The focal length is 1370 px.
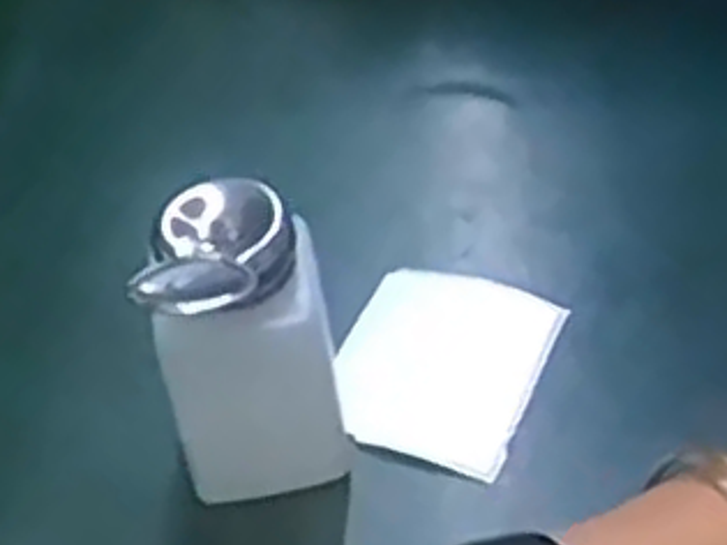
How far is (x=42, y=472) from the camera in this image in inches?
18.71

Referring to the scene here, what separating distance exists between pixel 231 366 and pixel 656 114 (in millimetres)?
264

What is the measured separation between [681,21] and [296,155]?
0.193 meters

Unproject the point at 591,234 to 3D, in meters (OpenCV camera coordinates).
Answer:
(0.092, -0.015, 0.549)

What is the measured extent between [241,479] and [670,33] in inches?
12.15

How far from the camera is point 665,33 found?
2.050 feet

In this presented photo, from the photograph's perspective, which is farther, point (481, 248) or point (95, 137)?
point (95, 137)

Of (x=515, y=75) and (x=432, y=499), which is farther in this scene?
(x=515, y=75)

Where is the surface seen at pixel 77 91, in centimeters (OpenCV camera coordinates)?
(-13.1, -8.3, 64.4)

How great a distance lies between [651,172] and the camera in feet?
1.889

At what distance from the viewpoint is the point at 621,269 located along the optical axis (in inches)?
21.29

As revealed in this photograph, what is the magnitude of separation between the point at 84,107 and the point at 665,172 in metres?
0.262

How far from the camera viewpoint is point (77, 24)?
2.305 ft

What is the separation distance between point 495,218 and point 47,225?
0.182m

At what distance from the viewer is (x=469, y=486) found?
45.7 centimetres

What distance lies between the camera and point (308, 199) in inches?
22.33

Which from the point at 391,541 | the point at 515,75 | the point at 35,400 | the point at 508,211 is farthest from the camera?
the point at 515,75

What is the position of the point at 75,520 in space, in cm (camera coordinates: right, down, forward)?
(-9.5, 8.2, 45.9)

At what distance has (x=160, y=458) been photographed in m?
0.469

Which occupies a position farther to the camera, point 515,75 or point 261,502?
point 515,75

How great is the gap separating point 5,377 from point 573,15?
304 millimetres

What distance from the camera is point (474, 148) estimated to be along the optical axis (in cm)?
58.9

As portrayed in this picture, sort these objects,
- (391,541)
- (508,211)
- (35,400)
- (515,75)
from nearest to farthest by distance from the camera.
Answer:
(391,541) < (35,400) < (508,211) < (515,75)
